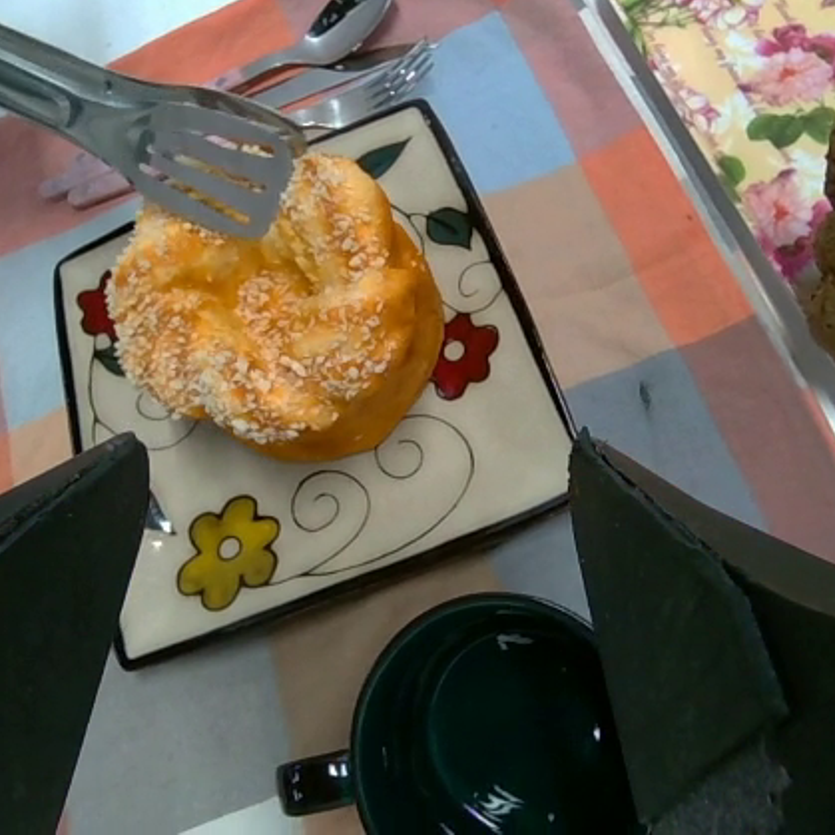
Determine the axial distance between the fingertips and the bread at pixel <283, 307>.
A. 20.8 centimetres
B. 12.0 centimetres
B
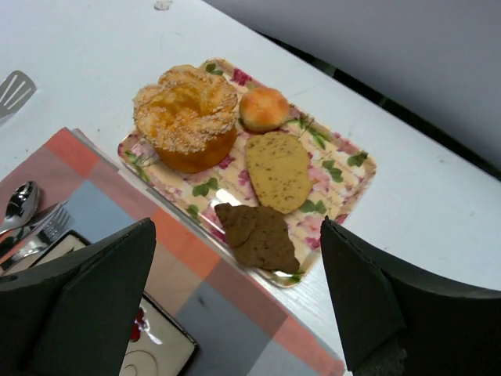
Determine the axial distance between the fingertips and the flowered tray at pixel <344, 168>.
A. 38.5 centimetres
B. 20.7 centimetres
B
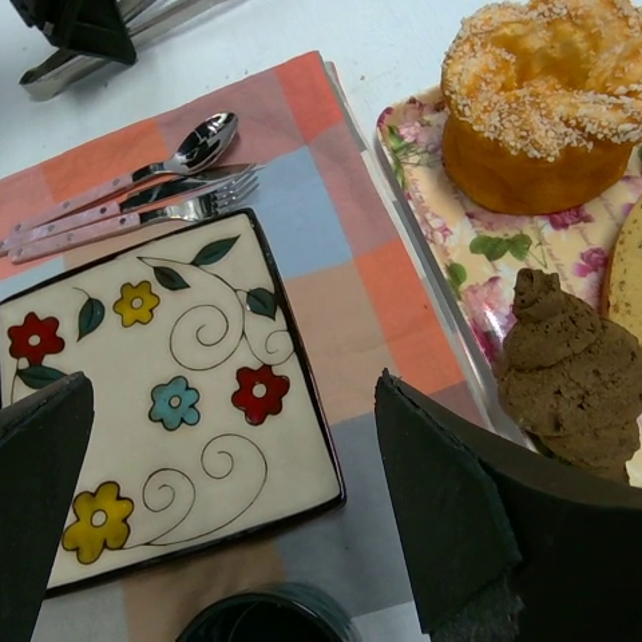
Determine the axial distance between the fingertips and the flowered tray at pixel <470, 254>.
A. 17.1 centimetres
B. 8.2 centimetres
A
